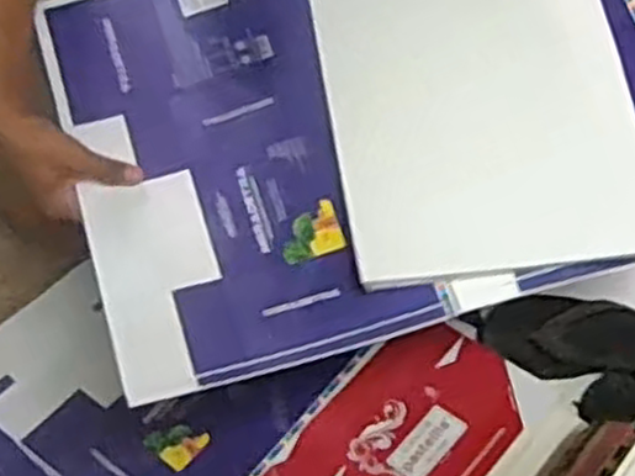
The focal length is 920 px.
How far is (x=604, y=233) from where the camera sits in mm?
833

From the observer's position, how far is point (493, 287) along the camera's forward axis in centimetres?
81.5

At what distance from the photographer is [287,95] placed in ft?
2.976

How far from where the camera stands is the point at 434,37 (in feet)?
3.088

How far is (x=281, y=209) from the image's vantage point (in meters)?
0.862

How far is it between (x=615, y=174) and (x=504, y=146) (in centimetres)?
10.9

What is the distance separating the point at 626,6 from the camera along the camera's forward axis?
937 mm

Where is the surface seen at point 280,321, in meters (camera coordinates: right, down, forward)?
(-0.030, 0.074, 0.804)

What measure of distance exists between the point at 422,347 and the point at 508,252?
24.6 cm

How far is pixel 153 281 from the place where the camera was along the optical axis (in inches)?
32.72

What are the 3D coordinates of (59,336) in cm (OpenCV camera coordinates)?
(-28.7, 11.5, 106.8)

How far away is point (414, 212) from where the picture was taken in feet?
2.761

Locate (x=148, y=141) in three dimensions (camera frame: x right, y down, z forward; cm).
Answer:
(-15.6, -8.8, 90.9)

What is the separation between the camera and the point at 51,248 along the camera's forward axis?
1.078 m

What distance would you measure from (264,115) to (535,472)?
0.467 meters
